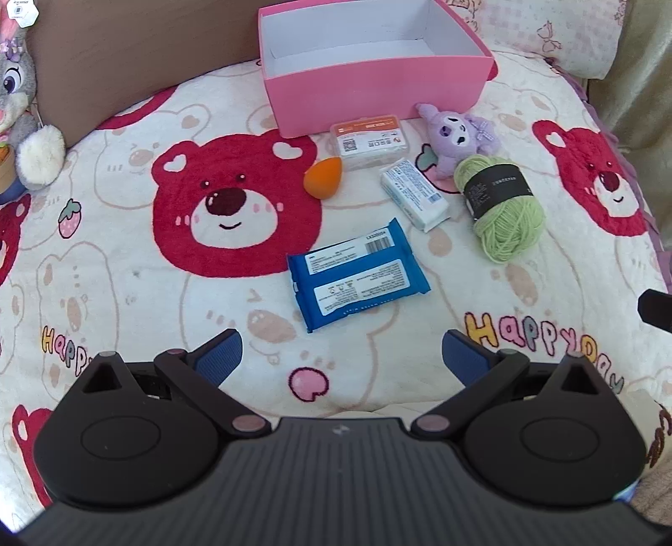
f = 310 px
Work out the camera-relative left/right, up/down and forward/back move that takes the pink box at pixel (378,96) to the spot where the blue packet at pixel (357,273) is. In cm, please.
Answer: Left: 3.0 cm, down: 21.1 cm, back: 3.8 cm.
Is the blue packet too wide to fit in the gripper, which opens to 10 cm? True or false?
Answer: False.
